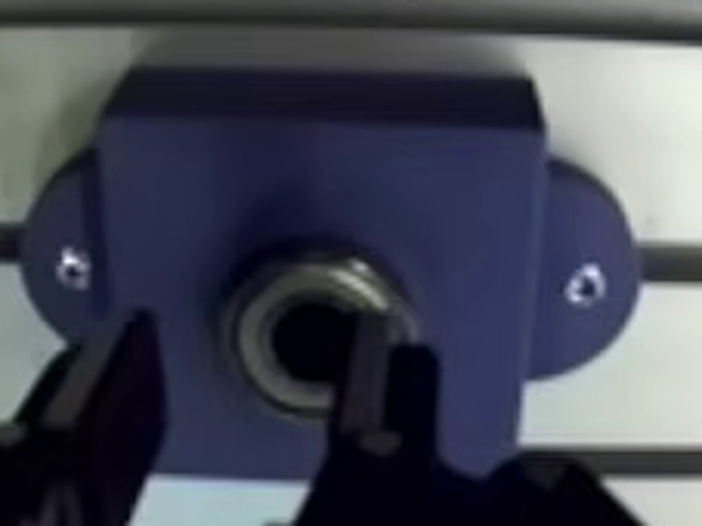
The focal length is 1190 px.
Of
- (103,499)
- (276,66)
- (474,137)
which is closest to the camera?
(103,499)

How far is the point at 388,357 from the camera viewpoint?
0.162m

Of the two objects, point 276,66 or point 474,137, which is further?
point 276,66

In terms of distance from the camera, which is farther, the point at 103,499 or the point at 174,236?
the point at 174,236

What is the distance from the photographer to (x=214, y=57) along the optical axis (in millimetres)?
213

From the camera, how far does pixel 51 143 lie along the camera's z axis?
223 millimetres

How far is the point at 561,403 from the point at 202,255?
0.283ft

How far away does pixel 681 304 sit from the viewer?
0.763 ft

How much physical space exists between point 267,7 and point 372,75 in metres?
0.023

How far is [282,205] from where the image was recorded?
0.653 ft

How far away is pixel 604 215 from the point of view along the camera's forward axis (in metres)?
0.215

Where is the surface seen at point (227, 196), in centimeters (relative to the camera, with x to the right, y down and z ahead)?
(-2.1, -1.1, 19.9)

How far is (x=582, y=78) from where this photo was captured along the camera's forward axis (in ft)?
0.694

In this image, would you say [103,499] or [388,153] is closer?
[103,499]

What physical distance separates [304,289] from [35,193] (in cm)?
6.4

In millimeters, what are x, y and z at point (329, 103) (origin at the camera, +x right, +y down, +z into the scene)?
(-4, -27, 199)

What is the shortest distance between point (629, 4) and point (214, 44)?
76mm

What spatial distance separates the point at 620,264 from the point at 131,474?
103mm

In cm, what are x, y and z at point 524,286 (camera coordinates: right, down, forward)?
(3.0, 0.4, 20.4)

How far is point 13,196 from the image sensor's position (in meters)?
0.229

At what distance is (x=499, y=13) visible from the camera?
212 mm

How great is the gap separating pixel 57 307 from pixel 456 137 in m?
0.088

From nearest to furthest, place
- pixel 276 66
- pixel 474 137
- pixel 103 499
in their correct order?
pixel 103 499, pixel 474 137, pixel 276 66
